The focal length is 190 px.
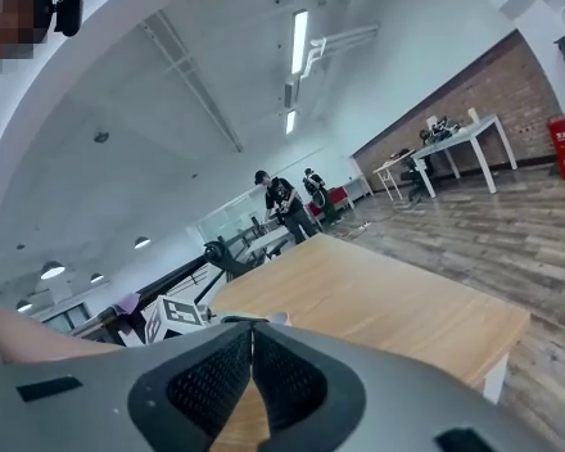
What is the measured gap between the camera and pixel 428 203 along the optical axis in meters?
2.725

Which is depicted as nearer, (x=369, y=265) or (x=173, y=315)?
(x=173, y=315)

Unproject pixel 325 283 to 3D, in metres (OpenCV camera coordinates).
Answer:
(0.140, 0.181, 0.608)

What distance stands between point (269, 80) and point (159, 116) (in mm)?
2276

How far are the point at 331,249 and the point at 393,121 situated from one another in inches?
158.53

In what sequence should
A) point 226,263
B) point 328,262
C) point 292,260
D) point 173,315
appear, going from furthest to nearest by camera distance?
point 226,263 → point 292,260 → point 328,262 → point 173,315

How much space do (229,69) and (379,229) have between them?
359.0cm

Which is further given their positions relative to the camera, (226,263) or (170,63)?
(170,63)

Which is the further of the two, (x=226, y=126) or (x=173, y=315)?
(x=226, y=126)

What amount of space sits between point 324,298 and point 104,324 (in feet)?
2.413

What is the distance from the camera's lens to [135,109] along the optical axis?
86.67 inches

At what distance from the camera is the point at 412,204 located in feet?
10.184

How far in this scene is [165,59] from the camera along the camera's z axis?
1801 mm

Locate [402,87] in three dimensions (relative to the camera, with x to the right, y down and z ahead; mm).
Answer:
(2167, -2370, 2780)

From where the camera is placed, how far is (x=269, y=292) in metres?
0.791

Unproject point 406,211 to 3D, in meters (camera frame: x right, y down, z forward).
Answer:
(2.053, -0.245, 3.016)

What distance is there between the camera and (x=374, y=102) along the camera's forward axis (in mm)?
3638

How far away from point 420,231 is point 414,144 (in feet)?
7.579

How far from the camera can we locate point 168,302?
9.12 inches

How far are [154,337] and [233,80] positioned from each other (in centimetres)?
398.4

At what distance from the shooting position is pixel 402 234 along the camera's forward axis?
7.807 feet

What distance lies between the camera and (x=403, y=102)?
297.1 cm

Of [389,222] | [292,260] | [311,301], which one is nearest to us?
[311,301]
